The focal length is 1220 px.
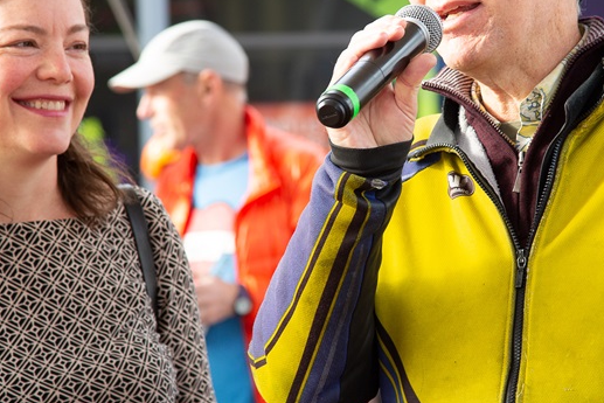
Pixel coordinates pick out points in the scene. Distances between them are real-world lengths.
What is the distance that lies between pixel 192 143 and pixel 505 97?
2.48m

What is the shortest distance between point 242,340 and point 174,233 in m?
1.55

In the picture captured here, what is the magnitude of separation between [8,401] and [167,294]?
1.33 ft

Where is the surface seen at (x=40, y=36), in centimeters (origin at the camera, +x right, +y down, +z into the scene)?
(-47, -30, 226)

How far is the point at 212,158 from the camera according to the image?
14.5 ft

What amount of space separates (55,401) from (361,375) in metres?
0.55

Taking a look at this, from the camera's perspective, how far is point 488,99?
2081mm

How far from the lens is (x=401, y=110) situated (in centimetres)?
182

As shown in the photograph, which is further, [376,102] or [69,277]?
[69,277]

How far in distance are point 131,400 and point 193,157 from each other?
2231mm

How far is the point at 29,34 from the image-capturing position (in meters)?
2.25

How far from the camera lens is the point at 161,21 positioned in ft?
28.3

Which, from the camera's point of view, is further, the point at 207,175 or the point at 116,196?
the point at 207,175

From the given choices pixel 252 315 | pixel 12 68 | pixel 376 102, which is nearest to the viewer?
pixel 376 102

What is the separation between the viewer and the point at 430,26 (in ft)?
6.21

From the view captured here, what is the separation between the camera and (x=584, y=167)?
1.90 metres

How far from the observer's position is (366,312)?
75.9 inches

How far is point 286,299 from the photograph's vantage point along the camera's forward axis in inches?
76.1

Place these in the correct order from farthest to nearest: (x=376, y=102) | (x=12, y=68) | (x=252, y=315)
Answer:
1. (x=252, y=315)
2. (x=12, y=68)
3. (x=376, y=102)

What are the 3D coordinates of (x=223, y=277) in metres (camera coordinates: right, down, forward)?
(-0.26, 0.25, 4.13)

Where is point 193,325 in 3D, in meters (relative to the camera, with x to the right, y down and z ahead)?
(-0.22, 0.25, 2.49)

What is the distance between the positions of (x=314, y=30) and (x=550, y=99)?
28.3 ft
